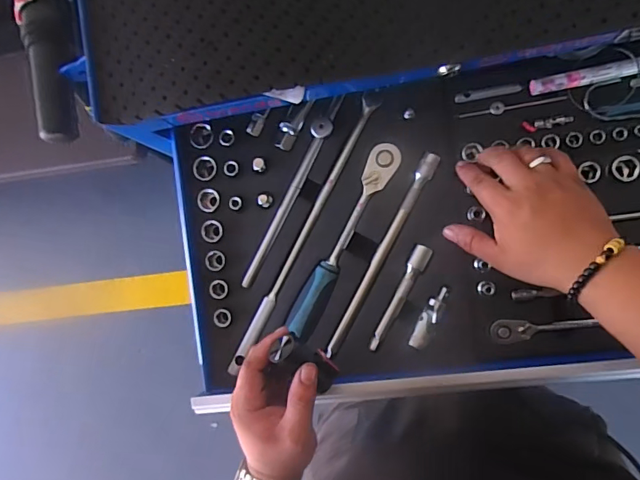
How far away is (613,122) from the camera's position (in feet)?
1.44

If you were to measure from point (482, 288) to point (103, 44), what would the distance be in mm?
441

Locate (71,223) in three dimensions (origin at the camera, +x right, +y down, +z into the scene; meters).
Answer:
(-0.996, -0.062, 1.819)

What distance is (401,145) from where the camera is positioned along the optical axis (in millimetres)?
476

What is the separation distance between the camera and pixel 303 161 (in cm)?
49.4

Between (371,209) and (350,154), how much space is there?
6.3 cm

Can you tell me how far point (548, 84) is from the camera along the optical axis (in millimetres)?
442

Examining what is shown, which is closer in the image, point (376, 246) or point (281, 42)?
point (281, 42)

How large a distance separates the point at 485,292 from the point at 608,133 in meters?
0.19

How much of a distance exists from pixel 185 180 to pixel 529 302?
38.3 centimetres

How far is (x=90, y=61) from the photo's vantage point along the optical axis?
17.38 inches

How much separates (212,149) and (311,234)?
0.14 meters

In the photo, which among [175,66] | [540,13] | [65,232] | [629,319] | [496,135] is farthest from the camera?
[65,232]

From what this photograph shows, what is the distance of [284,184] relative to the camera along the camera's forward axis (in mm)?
497

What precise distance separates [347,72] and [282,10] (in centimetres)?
8.1

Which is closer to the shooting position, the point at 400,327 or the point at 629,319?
the point at 629,319

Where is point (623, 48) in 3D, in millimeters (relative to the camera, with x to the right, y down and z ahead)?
(277, -174, 418)

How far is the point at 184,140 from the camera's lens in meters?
0.50

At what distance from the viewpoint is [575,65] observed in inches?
17.59

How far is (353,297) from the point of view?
18.85 inches

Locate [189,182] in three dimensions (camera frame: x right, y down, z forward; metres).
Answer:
(-0.144, -0.063, 0.501)

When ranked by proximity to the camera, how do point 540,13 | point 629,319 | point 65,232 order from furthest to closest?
point 65,232 → point 540,13 → point 629,319

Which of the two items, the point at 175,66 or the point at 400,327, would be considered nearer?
the point at 175,66
